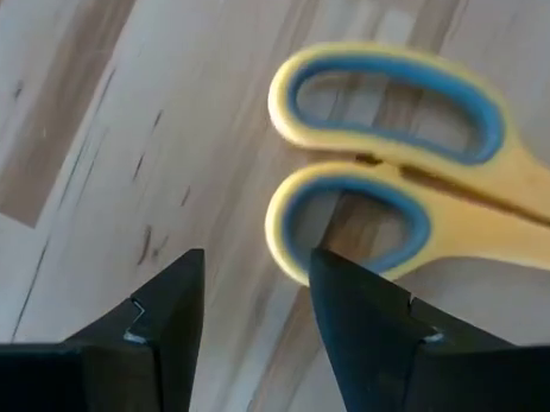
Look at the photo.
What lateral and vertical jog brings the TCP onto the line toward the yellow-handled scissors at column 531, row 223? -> 79 millimetres to the right and 11 millimetres up
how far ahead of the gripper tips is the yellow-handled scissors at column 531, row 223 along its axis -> 7 millimetres
